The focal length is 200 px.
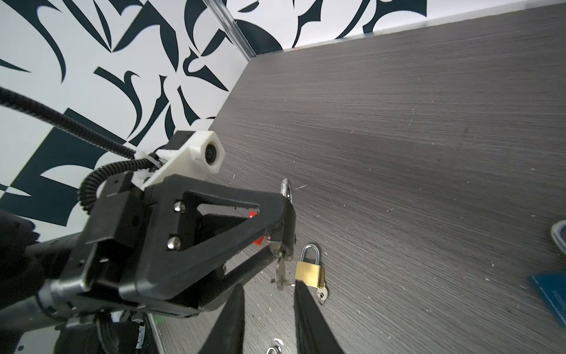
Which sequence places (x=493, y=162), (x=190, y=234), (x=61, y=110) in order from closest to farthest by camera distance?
(x=190, y=234), (x=493, y=162), (x=61, y=110)

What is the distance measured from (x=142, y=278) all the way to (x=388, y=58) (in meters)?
0.466

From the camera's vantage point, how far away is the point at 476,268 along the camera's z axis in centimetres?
19.7

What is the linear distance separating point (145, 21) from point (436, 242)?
2.522 feet

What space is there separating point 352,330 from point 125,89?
709 millimetres

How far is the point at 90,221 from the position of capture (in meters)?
0.103

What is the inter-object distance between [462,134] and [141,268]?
1.169 feet

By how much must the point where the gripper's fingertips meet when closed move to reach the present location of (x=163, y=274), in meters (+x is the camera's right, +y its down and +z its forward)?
(-0.050, -0.008, 0.000)

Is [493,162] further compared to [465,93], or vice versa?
[465,93]

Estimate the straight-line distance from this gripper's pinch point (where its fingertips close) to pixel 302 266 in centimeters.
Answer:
20.7

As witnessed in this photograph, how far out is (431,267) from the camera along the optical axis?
216mm

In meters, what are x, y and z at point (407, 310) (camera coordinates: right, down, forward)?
(0.147, 0.132, 0.212)

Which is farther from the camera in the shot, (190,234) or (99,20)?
(99,20)

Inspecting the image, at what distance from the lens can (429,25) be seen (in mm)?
348

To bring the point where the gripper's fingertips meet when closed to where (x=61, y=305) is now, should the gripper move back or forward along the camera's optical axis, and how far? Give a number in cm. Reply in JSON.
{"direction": "forward", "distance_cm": 2.3}

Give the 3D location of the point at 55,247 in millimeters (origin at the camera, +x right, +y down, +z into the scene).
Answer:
(-142, 42, 131)

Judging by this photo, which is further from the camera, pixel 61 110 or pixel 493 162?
pixel 61 110

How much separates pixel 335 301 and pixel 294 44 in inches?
24.86

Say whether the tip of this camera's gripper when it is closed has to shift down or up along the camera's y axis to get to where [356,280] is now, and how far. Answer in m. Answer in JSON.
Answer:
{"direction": "down", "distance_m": 0.070}

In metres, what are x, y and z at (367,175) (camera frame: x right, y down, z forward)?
(0.145, -0.004, 0.297)

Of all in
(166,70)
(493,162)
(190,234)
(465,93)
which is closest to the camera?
(190,234)

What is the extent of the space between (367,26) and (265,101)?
0.281 metres

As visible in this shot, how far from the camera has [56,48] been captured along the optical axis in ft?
1.469

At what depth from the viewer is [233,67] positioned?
0.728 metres

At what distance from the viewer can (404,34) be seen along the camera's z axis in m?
0.370

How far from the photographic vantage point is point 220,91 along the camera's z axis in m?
0.720

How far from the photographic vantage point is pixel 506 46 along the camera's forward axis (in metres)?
0.267
